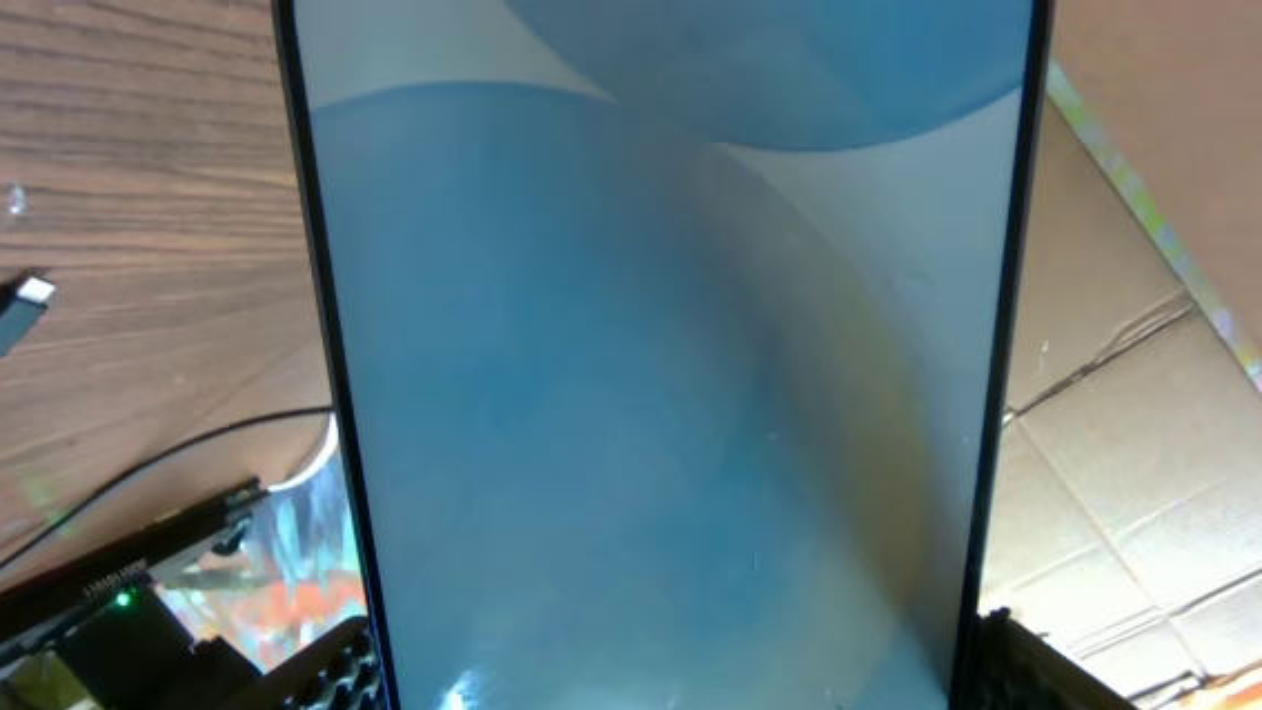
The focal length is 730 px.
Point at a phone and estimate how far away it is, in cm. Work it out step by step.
Pixel: (668, 201)
Endpoints: (337, 400), (1000, 400)
Apparent span = 1000 - 337 = 663 px
Physical span ≈ 6.9 cm
Depth = focal length * physical span / apparent span = 730 * 6.9 / 663 = 7.6 cm
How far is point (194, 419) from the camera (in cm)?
39.4
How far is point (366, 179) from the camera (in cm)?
6.7
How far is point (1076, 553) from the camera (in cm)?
87.4
